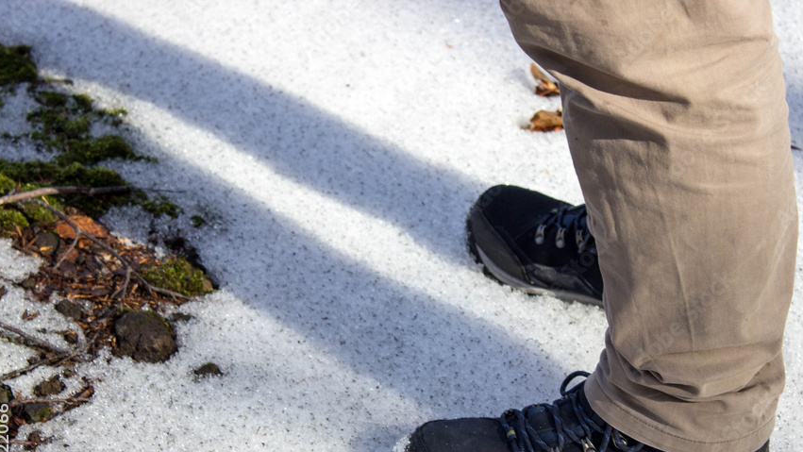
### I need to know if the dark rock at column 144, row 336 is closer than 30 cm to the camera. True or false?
False.

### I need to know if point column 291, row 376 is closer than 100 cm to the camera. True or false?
True.

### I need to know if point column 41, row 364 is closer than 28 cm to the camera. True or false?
False.

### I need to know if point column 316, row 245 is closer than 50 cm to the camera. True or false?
False.

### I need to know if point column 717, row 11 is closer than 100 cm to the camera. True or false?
True.

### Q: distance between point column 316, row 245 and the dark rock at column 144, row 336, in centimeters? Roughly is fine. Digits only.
20

